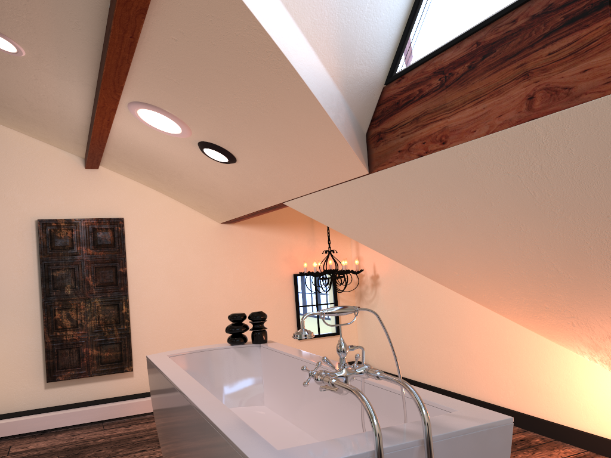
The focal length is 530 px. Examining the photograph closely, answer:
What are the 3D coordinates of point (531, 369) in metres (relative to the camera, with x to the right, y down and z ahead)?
(1.44, 0.76, 3.36)

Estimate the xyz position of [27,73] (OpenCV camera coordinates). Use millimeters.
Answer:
(-1505, -955, 2859)

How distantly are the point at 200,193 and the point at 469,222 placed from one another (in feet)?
8.01

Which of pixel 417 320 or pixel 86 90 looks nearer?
pixel 86 90

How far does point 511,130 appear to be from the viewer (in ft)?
5.55

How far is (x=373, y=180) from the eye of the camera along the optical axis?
8.11 feet

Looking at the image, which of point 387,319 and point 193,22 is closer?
point 193,22

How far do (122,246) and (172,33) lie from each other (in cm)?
277

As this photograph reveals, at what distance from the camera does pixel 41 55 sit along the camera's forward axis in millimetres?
2558

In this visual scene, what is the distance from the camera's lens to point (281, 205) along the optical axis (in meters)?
3.57

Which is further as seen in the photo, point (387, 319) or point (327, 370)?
point (387, 319)

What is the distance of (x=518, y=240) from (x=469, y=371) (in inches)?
83.5

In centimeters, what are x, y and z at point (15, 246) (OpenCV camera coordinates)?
(-226, -3, 412)

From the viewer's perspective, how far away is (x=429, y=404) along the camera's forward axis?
1854mm

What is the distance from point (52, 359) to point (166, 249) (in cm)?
125

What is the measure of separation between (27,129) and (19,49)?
165 cm

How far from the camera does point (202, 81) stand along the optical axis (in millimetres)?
2251

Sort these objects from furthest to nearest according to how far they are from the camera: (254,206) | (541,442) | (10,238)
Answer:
1. (10,238)
2. (254,206)
3. (541,442)

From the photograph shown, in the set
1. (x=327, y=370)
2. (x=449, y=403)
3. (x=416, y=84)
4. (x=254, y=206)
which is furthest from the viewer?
(x=254, y=206)

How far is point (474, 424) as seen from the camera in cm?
157

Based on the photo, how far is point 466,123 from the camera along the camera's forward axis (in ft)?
6.14

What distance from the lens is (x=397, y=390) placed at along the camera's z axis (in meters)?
2.02

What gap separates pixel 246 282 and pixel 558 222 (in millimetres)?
3404
